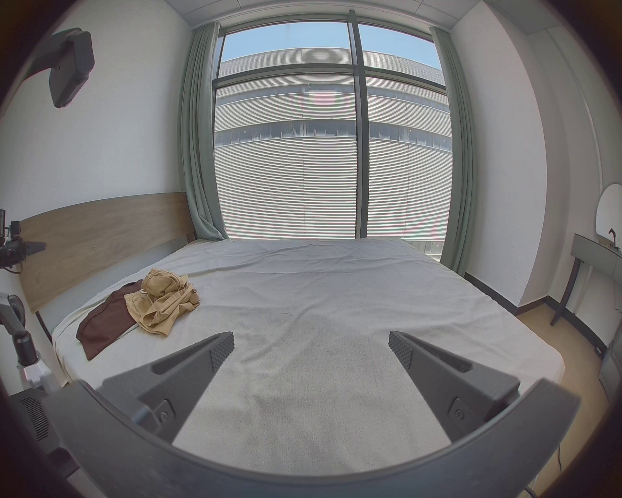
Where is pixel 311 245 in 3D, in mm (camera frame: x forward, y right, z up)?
(1251, 3, 25)

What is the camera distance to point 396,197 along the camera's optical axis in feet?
4.524

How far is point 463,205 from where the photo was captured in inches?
47.31

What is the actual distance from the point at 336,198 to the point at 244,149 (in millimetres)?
955

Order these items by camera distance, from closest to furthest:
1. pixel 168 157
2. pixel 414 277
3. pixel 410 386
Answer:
pixel 410 386
pixel 414 277
pixel 168 157

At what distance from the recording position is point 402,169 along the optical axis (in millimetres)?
1307

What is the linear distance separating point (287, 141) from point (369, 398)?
65.69 inches

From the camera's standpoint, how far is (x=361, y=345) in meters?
0.383

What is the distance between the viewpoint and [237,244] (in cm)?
131.5

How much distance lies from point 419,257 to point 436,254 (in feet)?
2.692

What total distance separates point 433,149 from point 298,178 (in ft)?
4.346

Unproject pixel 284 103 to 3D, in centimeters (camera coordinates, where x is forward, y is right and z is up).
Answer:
(122.0, -23.8, 132.3)

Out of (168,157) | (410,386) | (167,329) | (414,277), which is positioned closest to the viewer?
(410,386)

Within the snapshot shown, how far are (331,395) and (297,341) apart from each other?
0.168m

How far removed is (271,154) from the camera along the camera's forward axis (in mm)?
1347

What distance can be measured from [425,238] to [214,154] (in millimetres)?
2199

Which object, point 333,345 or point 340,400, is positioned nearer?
point 340,400

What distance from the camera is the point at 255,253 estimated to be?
109.6cm

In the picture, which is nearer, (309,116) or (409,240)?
(309,116)

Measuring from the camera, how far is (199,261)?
3.108 feet

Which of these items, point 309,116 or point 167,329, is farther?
point 309,116

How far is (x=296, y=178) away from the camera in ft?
4.655

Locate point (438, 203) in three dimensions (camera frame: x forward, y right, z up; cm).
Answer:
(136.6, 125.0, 44.4)
